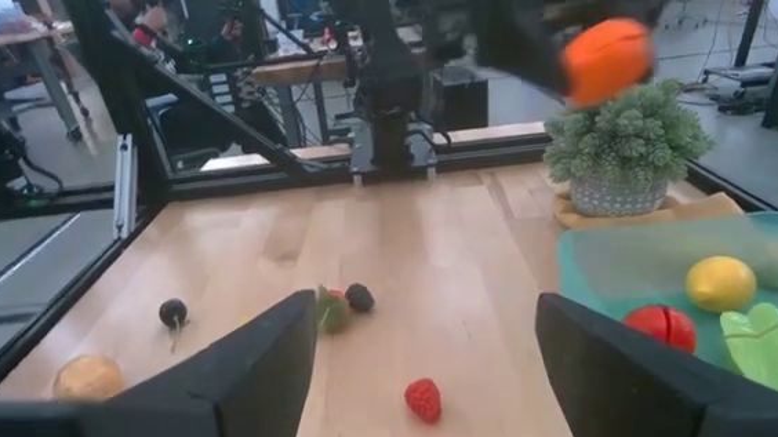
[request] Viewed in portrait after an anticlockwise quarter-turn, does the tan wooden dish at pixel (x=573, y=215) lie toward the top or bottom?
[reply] top
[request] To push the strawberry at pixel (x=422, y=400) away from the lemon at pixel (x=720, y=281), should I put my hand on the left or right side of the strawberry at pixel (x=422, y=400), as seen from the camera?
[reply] right
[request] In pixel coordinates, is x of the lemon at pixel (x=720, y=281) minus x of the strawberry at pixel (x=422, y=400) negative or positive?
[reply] positive
